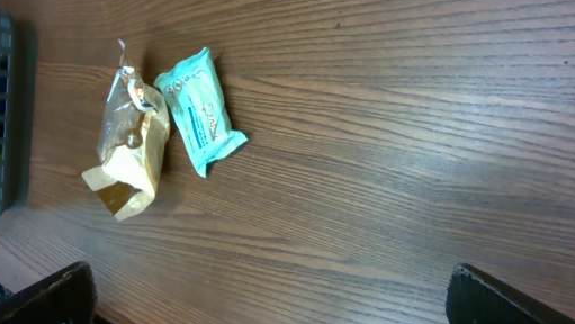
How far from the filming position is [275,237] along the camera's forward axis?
392mm

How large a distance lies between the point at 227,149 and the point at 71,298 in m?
0.318

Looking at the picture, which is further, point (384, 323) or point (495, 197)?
point (384, 323)

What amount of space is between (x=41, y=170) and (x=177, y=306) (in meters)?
0.357

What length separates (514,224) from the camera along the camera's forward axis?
0.292m

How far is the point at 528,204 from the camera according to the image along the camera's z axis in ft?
0.942

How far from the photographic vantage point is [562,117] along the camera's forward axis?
0.276 meters

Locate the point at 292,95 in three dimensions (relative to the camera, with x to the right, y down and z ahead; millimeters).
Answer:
(4, -69, 377)

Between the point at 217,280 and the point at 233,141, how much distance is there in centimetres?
16.8

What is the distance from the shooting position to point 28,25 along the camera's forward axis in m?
0.608

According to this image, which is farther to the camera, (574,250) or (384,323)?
(384,323)

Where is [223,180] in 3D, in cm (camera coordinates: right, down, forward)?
(-7.5, 2.1, 42.1)

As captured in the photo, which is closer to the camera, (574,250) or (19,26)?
(574,250)

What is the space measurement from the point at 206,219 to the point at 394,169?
0.227 m

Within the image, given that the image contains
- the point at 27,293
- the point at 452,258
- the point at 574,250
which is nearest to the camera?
the point at 27,293

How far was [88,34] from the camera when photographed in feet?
1.745

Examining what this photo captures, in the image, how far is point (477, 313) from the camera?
0.085 metres

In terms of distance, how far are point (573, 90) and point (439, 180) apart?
113 mm

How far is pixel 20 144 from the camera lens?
0.604 m

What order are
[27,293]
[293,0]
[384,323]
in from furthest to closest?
[293,0]
[384,323]
[27,293]

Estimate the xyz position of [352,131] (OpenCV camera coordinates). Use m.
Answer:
(0.061, -0.030, 0.348)

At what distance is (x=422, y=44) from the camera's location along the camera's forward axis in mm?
317

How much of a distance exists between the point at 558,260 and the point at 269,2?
34.4 cm
